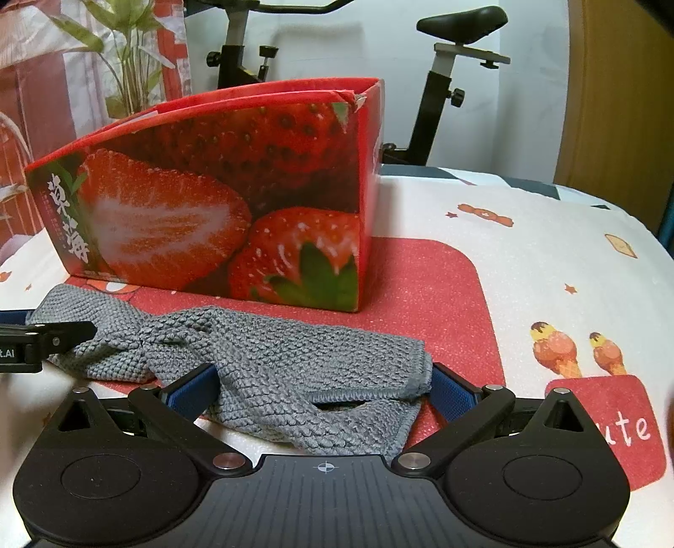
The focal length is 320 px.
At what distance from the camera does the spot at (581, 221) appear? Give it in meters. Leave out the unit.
0.277
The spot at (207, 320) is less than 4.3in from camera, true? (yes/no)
No
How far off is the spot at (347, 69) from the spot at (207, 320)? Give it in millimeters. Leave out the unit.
1051
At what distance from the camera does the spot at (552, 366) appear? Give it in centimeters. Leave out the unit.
14.5
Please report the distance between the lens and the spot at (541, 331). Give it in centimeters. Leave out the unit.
16.5
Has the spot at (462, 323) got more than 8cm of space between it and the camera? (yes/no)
Yes
